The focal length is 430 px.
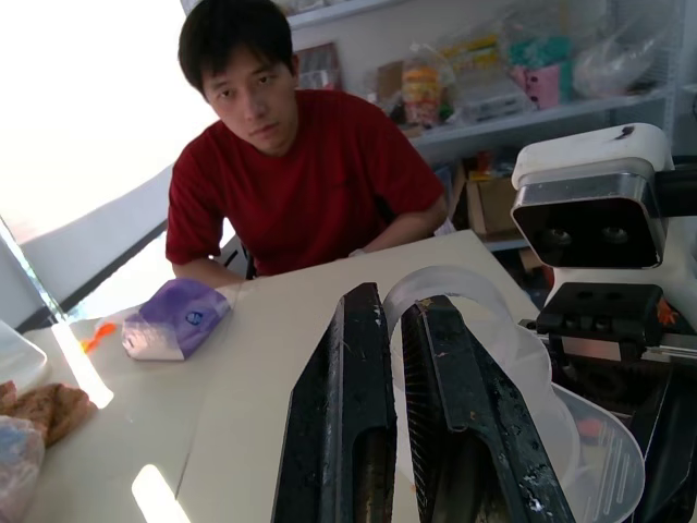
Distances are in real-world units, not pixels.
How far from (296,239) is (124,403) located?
0.537 metres

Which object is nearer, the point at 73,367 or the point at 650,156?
the point at 650,156

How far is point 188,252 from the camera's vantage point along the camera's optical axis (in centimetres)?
99.0

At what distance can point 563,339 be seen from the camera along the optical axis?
0.492 feet

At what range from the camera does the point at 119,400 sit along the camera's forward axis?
51.1 centimetres

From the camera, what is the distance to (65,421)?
477 mm

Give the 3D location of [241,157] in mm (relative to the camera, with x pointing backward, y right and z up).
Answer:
(-900, -222, 220)

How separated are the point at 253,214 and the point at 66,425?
0.560m

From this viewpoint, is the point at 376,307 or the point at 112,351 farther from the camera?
the point at 112,351

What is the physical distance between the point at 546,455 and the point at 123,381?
59.0cm

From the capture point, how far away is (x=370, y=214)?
950mm

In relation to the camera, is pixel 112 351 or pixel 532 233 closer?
pixel 532 233

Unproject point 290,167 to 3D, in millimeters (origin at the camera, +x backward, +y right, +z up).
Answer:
(-890, -118, 197)

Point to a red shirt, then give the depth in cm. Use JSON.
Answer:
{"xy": [298, 173], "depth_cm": 89.3}

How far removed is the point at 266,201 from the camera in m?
0.925

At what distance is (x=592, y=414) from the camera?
11.2cm

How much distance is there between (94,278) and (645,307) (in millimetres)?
1257

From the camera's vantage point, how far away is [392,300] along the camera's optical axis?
98 mm
